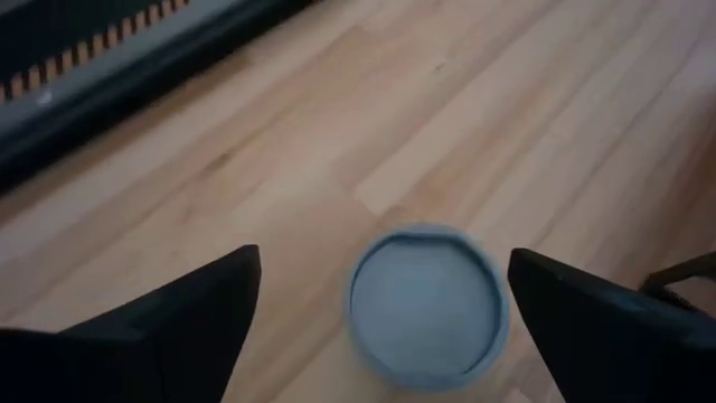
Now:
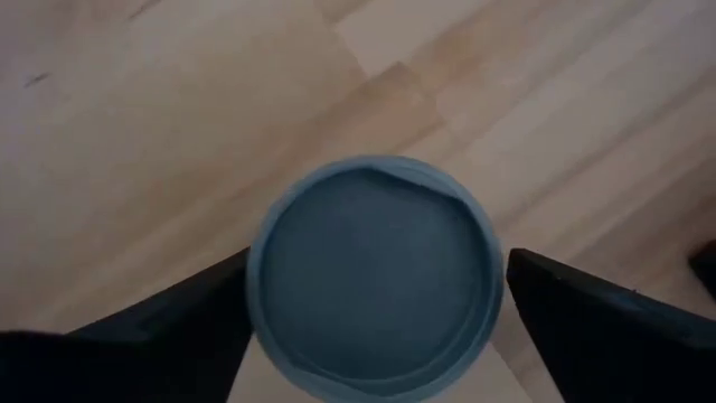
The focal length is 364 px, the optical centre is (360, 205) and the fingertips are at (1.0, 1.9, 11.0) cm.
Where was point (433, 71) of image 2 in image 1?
[418, 205]
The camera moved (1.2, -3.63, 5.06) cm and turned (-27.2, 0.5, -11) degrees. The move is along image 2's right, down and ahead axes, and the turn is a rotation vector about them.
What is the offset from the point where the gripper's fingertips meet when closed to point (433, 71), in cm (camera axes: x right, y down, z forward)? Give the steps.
Match in image 1: (418, 205)
Lens distortion: small
Corrected for the turn = (418, 205) rotated by (27.2, -0.5, 11) degrees = (438, 32)
Parallax in y = 32 - 71 = -39 px
Pixels from centre = 32 - 205 = -173 px
Depth = (focal length · move down - pixels from centre · move ahead) / parallax = (364 · (-3.63) - (-173) · 5.06) / (-39) = (-1321.32 - (-875.38)) / (-39) = -445.94 / (-39) = 11.4 cm
Right of the camera = (x - centre x) · depth / focal length = (433 - 360) · 11.4 / 364 = 2.3 cm
Down from the camera = (y - centre y) · depth / focal length = (71 - 205) · 11.4 / 364 = -4.2 cm
From the fingertips = (right, down, depth) - fingertips = (2.3, -4.2, 11.4) - (1.0, 1.9, 11.0) = (1.3, -6.1, 0.4) cm
Would closing now pinch that exact spot? no
